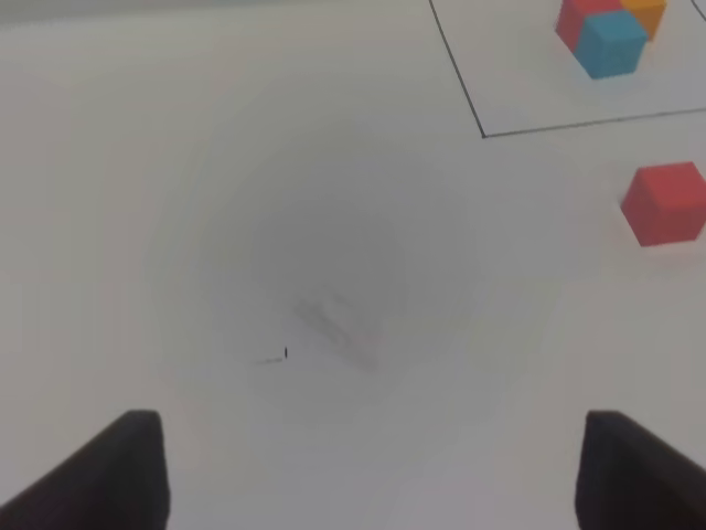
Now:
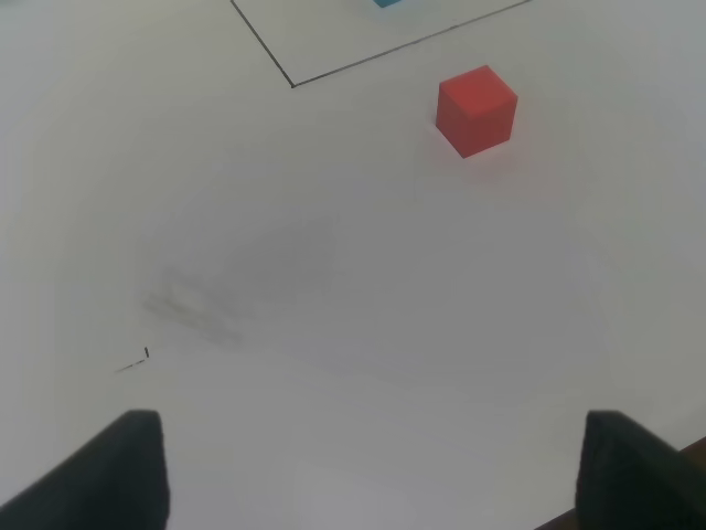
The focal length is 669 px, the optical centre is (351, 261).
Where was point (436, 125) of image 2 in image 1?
[621, 207]
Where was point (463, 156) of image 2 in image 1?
[642, 244]
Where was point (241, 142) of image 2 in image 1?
[420, 178]
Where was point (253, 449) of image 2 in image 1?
[361, 475]
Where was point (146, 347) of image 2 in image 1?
[286, 347]
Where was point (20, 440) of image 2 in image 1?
[160, 397]
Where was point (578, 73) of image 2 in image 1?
out of view
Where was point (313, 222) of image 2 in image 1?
[471, 272]
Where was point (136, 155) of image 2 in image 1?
[322, 167]
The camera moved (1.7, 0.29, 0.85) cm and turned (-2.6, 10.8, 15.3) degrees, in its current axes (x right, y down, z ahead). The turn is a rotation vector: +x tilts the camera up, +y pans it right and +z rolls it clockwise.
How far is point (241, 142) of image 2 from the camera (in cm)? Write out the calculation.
Match in image 1: (420, 178)
Lens distortion: small
Without the rotation = (420, 178) rotated by (2.6, -10.8, -15.3) degrees = (266, 149)
Parallax in x = 266 − 241 = 25 px
Pixels from centre = 266 − 351 = -85 px
Depth = (focal length × move right − pixels from centre × move ahead) ÷ parallax = (669 × 1.7 − (-85) × 0.85) ÷ 25 = (1137.3 − (-72.25)) ÷ 25 = 1209.55 ÷ 25 = 48.4 cm
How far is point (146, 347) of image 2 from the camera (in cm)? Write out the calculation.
Match in image 1: (286, 347)
Lens distortion: small
Without the rotation = (286, 347) rotated by (2.6, -10.8, -15.3) degrees = (179, 350)
Parallax in x = 179 − 146 = 33 px
Pixels from centre = 179 − 351 = -172 px
Depth = (focal length × move right − pixels from centre × move ahead) ÷ parallax = (669 × 1.7 − (-172) × 0.85) ÷ 33 = (1137.3 − (-146.2)) ÷ 33 = 1283.5 ÷ 33 = 38.9 cm
